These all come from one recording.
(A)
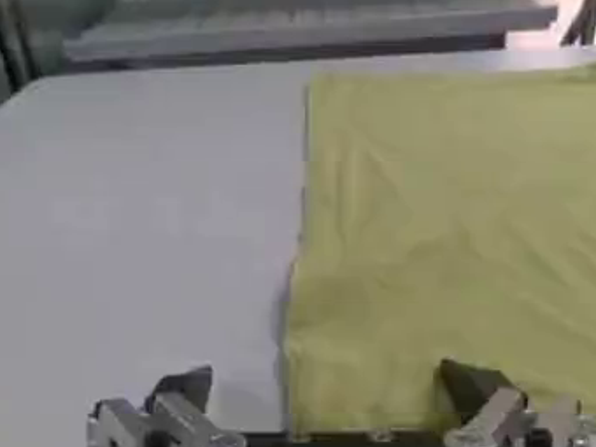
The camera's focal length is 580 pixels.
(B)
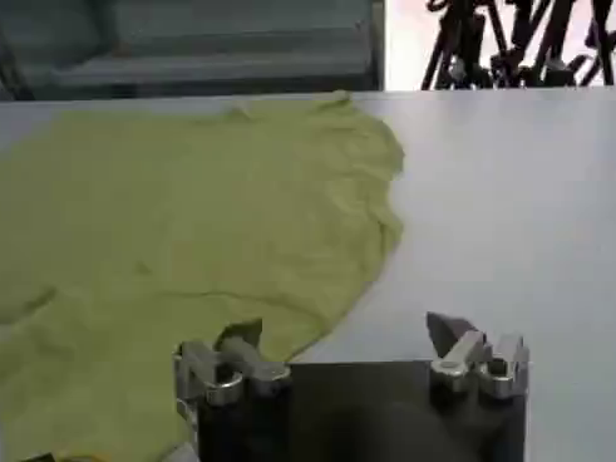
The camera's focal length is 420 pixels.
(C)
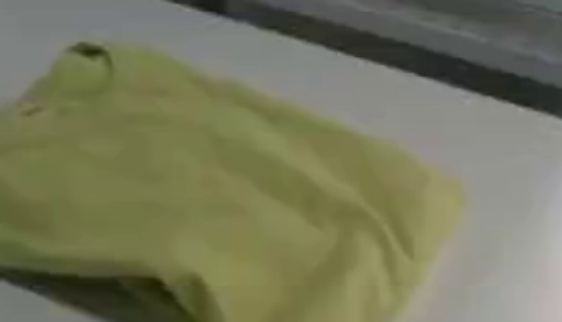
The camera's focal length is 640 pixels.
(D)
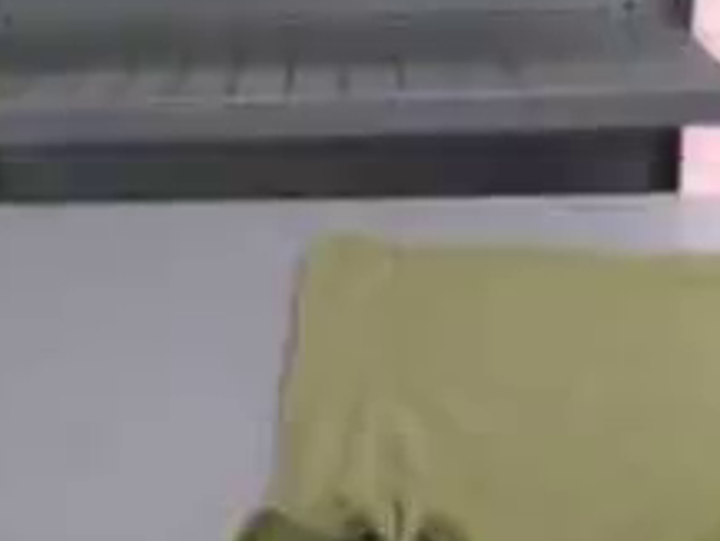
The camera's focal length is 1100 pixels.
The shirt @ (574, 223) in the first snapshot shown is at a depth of 30 centimeters.
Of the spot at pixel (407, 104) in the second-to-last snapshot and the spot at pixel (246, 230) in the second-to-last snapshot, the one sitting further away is the spot at pixel (407, 104) in the second-to-last snapshot.
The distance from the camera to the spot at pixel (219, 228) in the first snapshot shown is 33 centimeters.
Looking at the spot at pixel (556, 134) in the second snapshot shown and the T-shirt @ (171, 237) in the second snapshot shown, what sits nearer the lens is the T-shirt @ (171, 237) in the second snapshot shown.
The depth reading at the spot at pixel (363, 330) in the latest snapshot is 47 centimeters.
